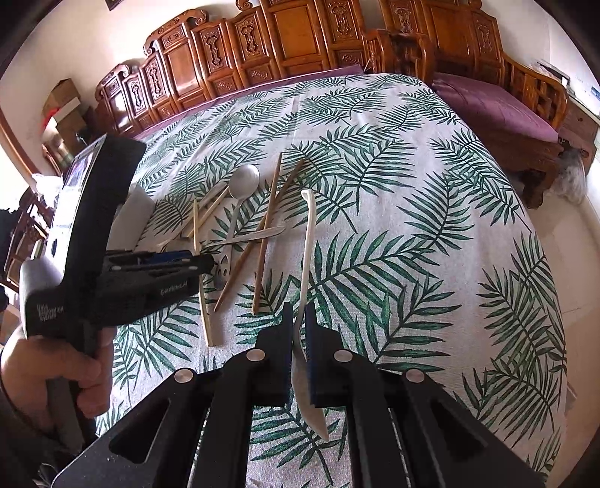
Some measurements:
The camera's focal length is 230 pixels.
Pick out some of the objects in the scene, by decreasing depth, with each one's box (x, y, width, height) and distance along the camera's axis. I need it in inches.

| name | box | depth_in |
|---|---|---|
| metal spoon | [215, 164, 45, 125] | 10.8 |
| light wooden chopstick | [214, 159, 90, 152] | 8.3 |
| light wooden chopstick | [252, 153, 30, 162] | 8.1 |

